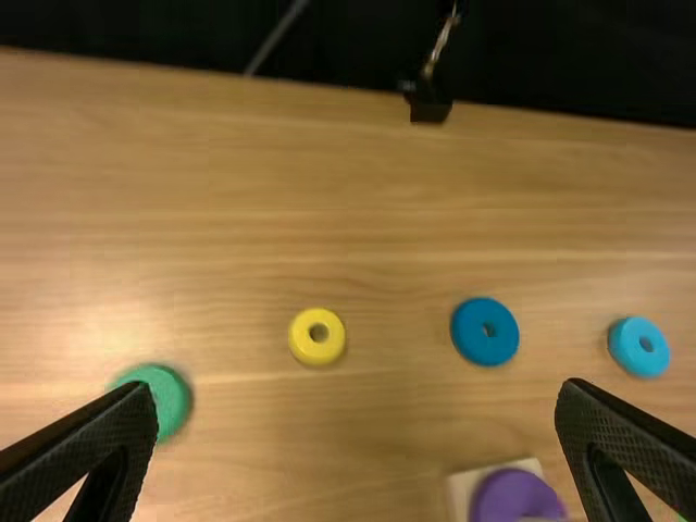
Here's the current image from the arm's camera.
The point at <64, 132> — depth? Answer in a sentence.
Relative to the camera, the point at <64, 132> sits at a depth of 40.8 centimetres.
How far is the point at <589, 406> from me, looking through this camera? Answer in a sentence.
Looking through the camera, the point at <589, 406> is about 7.1 centimetres away.
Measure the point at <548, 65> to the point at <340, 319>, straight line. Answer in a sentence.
The actual distance between the point at <548, 65> and the point at <340, 319> is close to 55.2 centimetres.
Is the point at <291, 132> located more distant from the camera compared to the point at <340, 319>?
Yes
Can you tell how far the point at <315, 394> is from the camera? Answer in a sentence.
Measured from the camera, the point at <315, 394> is 35.0 centimetres away.
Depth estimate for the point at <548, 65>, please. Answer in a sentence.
The depth of the point at <548, 65> is 66.1 centimetres.
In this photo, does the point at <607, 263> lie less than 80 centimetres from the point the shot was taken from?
Yes
